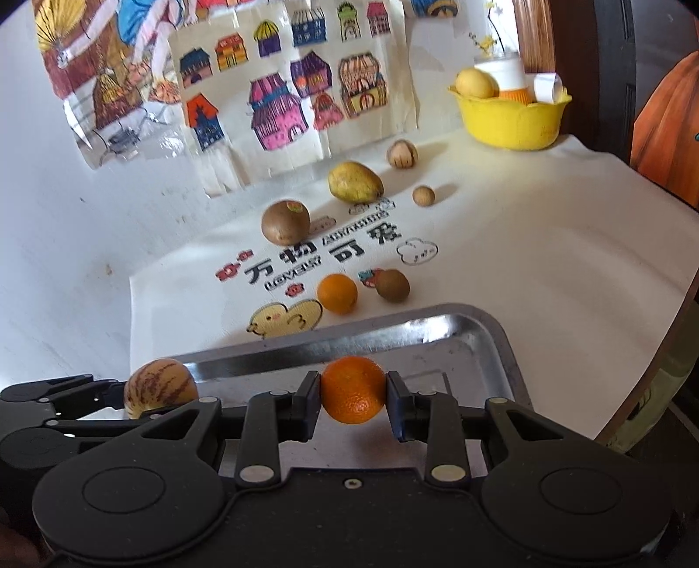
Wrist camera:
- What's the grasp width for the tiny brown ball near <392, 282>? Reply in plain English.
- Around 31 mm, I'd say.
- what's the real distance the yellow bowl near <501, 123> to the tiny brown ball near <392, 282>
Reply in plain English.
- The distance is about 337 mm.
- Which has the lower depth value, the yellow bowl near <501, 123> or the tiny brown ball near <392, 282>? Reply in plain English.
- That would be the tiny brown ball.
